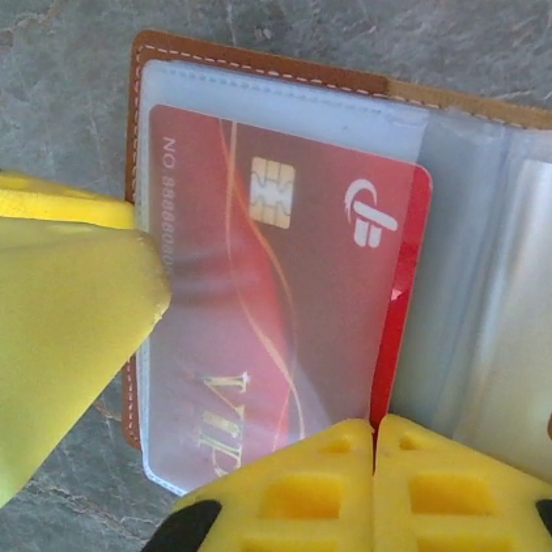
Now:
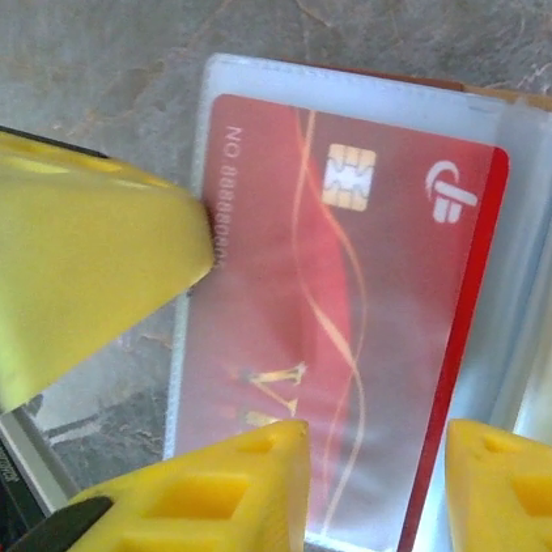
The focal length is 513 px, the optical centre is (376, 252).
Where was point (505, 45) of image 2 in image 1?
[525, 42]
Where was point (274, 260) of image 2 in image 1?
moved
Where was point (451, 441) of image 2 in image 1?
moved
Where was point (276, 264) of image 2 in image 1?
moved
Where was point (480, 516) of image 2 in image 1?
on the gripper
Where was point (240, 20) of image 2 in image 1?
out of view
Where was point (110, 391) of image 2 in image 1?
hidden
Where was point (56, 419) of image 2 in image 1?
out of view
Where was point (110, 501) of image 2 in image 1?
on the gripper
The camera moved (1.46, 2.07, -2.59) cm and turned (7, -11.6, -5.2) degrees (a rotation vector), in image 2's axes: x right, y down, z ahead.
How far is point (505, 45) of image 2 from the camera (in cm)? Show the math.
In image 1: (525, 42)
Lens distortion: small
Corrected for the turn = (525, 42) rotated by (-7, 11.6, 5.2) degrees = (654, 117)
Disparity in x = 654 − 505 = 149 px
Pixels from centre = 654 − 376 = 278 px
Depth = (focal length × move right − pixels from centre × move ahead) ÷ disparity = (513 × 1.46 − 278 × (-2.59)) ÷ 149 = (748.98 − (-720.02)) ÷ 149 = 1469 ÷ 149 = 9.9 cm
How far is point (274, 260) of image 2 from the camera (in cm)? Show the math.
In image 1: it moved, so can't triangulate
Estimated depth ≈ 9.1 cm
